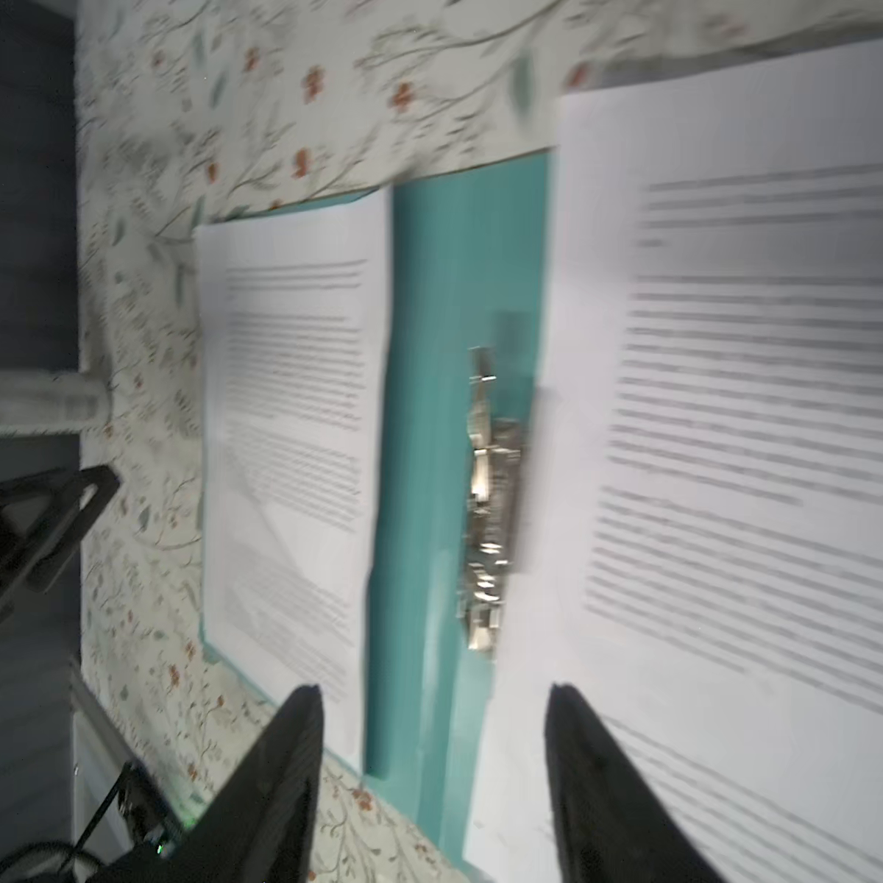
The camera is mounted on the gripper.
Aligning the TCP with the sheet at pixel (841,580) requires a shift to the right.
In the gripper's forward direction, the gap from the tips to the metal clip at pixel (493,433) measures 13.0 cm.
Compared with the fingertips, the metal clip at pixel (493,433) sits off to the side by 2.7 cm to the right.
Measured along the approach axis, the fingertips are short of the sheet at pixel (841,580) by 4.8 cm.
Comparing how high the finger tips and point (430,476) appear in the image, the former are lower.
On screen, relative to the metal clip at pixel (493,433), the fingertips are lower.
